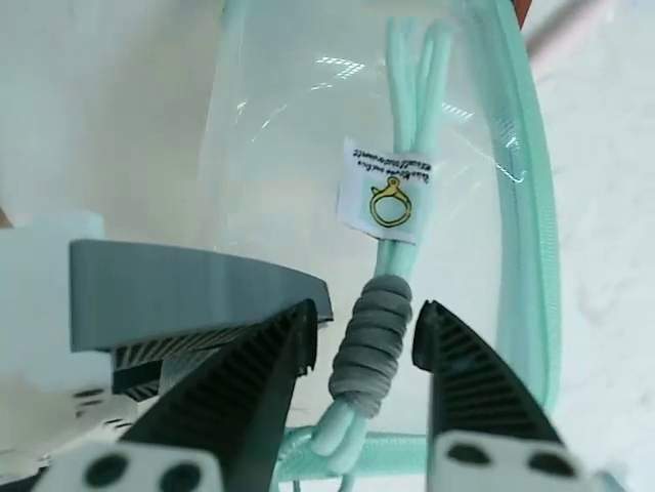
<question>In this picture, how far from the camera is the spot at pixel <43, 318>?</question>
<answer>0.082m</answer>
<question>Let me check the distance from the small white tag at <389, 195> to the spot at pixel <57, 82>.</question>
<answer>0.169m</answer>
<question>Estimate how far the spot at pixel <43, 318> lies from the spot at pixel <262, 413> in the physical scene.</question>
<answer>0.046m</answer>
